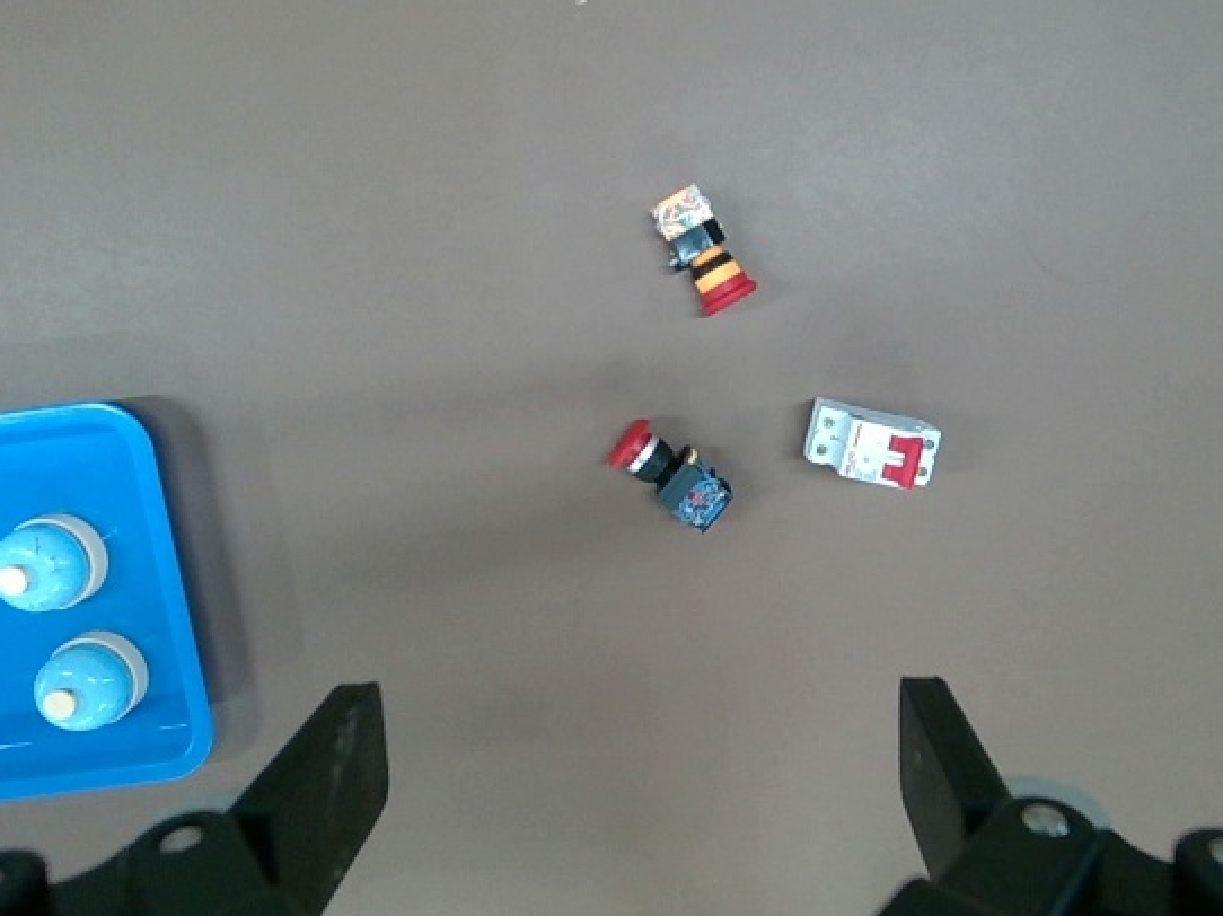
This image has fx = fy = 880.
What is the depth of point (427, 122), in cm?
55.8
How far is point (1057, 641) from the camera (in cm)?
60.1
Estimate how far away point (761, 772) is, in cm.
61.7
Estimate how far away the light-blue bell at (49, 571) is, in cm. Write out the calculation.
Real size ≈ 6.3 cm
Edges: (32, 519), (62, 609)
Size in pixels = √((62 − 32)² + (609 − 519)²) = 95 px
Distance = focal length × real size ÷ size in pixels = 880 × 6.3 ÷ 95 = 58.4 cm
